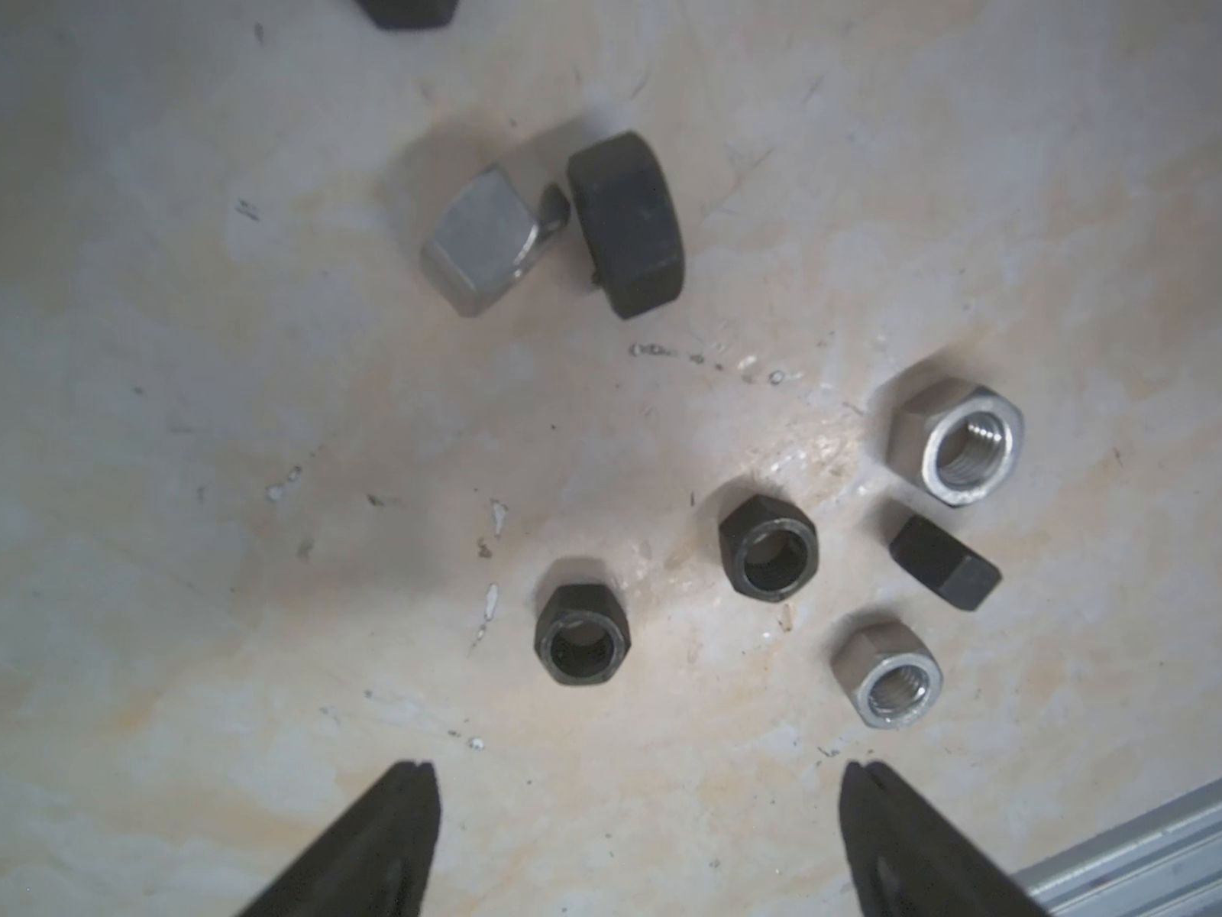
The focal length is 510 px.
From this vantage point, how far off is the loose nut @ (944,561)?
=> Measured from the camera, the loose nut @ (944,561) is 11.5 cm away.
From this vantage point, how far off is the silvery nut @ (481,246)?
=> Measured from the camera, the silvery nut @ (481,246) is 7.8 cm away.
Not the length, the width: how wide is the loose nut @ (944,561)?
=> The real width of the loose nut @ (944,561) is roughly 1.2 cm.
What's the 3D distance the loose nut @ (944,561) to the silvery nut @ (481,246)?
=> A string stretched from the loose nut @ (944,561) to the silvery nut @ (481,246) would measure 11.2 cm.
